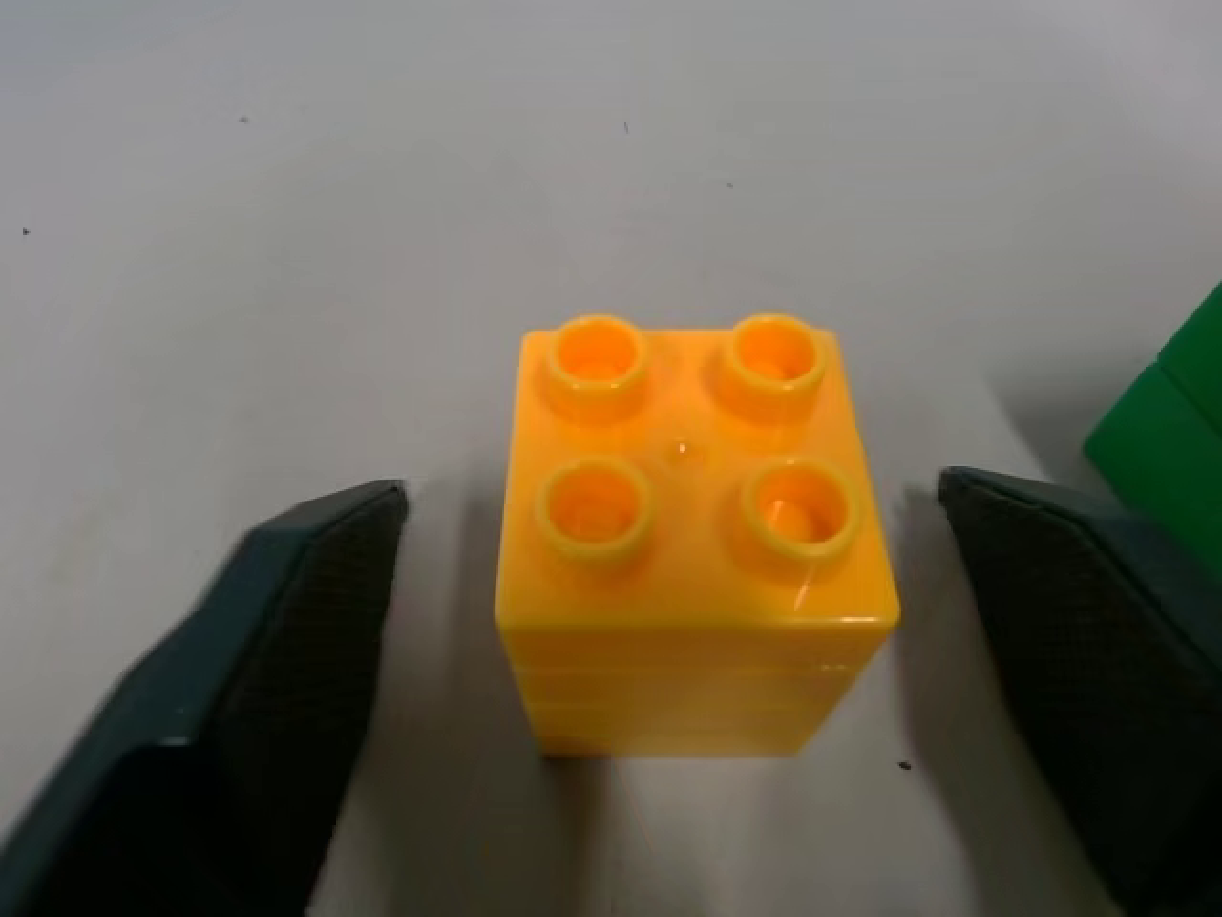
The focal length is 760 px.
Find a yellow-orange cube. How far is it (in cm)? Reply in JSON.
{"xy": [688, 554], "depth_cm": 6.5}
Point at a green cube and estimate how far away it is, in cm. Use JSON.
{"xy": [1165, 409], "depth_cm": 9.1}
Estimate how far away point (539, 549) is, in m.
0.065
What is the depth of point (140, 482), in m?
0.103
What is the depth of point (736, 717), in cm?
7.3
